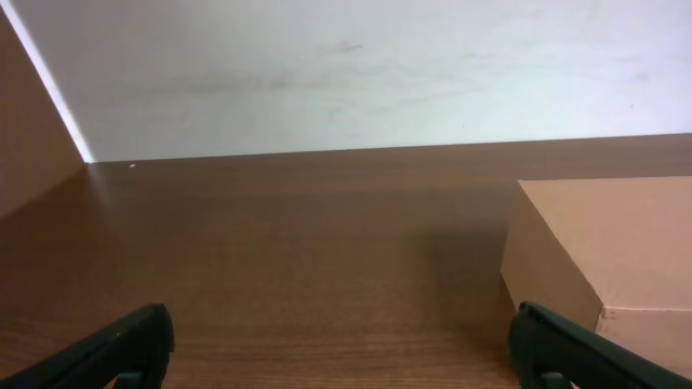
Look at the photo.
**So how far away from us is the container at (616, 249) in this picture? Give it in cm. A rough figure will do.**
Approx. 21 cm.

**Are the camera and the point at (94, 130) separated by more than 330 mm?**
Yes.

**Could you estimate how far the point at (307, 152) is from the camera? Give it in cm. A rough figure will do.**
Approx. 63 cm.

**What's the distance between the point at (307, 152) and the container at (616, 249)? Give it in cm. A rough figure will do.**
Approx. 50 cm.

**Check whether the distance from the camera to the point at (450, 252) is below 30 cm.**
No.

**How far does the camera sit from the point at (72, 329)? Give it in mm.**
Approx. 322 mm.

